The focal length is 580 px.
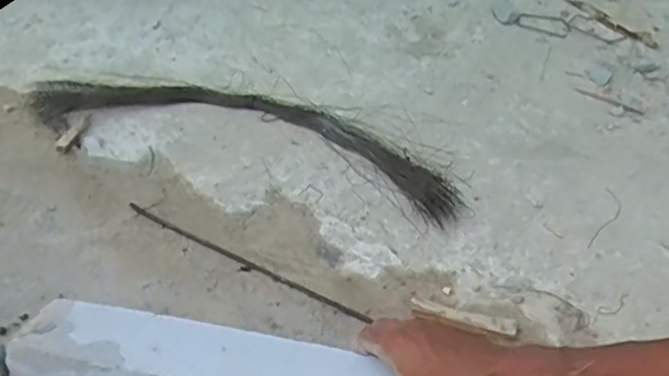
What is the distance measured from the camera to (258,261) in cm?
83.9

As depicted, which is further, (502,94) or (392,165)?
(502,94)

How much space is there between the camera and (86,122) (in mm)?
1029

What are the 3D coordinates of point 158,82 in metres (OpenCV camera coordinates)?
(-0.348, -0.209, 1.145)

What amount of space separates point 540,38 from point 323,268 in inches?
33.12

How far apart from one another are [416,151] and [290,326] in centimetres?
38.9

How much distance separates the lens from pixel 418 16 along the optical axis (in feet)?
4.558

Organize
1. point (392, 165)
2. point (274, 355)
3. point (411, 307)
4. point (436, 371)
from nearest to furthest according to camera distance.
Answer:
point (436, 371) < point (274, 355) < point (411, 307) < point (392, 165)

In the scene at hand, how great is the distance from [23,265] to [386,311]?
0.514 metres

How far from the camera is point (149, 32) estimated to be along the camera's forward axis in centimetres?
128.8

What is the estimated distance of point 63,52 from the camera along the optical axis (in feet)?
3.944

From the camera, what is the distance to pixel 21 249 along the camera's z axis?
83.6 centimetres

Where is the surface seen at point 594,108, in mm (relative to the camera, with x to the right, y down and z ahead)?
(527, -162, 1173)

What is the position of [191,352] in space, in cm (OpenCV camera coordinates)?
(-12.1, 13.8, 48.7)

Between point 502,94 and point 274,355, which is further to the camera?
point 502,94

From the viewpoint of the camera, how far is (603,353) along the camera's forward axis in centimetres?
41.3

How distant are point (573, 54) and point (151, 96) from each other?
91.5cm

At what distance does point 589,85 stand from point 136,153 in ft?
3.001

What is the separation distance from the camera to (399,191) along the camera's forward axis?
37.35 inches

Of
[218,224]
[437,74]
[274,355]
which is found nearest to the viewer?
[274,355]

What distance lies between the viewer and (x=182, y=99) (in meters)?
1.113

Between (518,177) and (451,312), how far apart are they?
0.343 metres

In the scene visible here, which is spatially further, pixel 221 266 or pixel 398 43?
pixel 398 43
